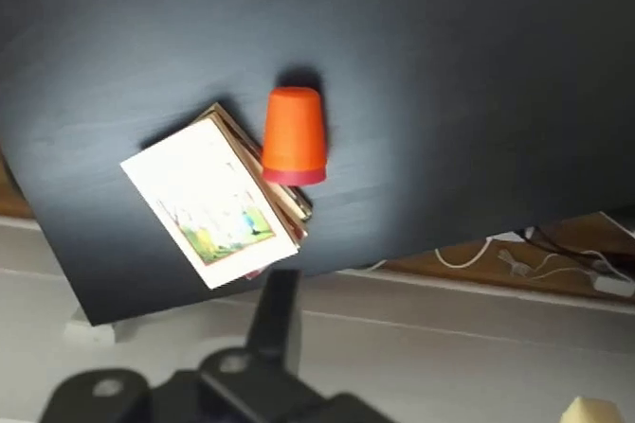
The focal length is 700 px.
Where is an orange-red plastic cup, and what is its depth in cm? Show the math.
Location: (293, 153)
Opposite edges: (294, 87), (294, 185)
Span in pixels = 185 - 87 = 98 px
True span ≈ 11.0 cm
Distance = focal length · true span / span in pixels = 700 · 11.0 / 98 = 78.6 cm
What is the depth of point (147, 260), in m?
0.926
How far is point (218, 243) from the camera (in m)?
0.861
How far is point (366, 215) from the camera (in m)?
0.897
